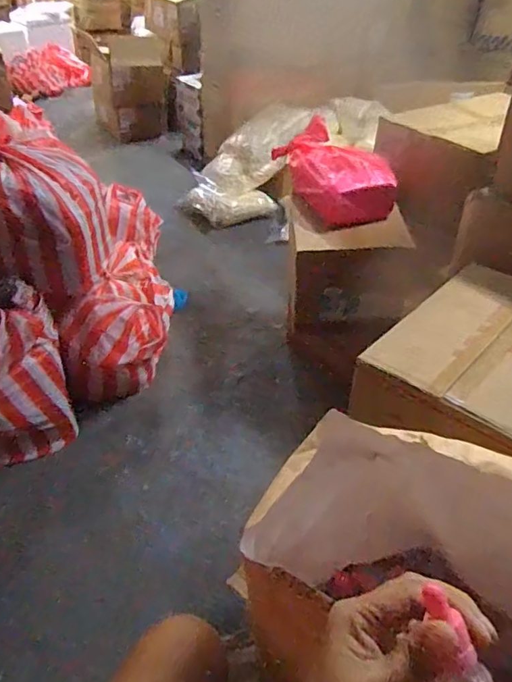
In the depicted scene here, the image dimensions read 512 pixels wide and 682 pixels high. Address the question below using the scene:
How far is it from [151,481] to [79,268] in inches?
23.14

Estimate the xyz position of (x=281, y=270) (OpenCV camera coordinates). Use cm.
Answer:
(9.4, -27.2, 191.2)

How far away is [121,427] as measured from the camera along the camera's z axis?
1.368 meters

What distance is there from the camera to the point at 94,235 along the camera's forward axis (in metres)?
1.289

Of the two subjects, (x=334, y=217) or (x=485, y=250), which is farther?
(x=334, y=217)

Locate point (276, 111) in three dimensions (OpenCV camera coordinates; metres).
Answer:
(0.097, -1.112, 2.391)

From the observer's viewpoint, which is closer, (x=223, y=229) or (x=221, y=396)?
(x=221, y=396)

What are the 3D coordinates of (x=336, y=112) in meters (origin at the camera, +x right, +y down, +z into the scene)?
(0.383, -1.095, 2.382)

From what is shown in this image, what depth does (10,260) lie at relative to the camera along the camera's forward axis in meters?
1.222

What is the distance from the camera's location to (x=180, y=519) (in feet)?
3.967

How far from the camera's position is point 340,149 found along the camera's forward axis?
1.291 meters

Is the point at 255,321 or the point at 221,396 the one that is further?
the point at 255,321

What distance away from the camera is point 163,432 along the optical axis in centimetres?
138.8

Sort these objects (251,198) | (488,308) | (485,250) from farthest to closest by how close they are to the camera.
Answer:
(251,198) → (485,250) → (488,308)

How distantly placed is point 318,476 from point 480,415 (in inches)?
10.97

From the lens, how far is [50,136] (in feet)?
4.054

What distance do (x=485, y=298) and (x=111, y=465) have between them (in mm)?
962

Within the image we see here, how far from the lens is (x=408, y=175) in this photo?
134.4cm

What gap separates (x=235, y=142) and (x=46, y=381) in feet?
5.453

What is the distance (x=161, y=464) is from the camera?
132.6 centimetres

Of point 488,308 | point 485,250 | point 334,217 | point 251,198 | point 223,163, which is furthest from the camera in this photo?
point 223,163

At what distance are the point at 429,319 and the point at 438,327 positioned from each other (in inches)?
1.08

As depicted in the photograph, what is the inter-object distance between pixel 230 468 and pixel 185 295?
0.777 metres
